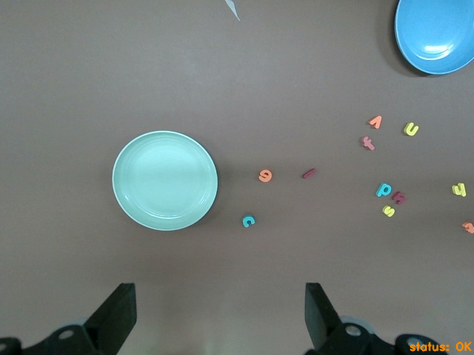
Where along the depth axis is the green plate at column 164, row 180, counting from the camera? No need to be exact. Around 22 inches
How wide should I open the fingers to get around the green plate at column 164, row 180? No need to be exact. Around 8 inches
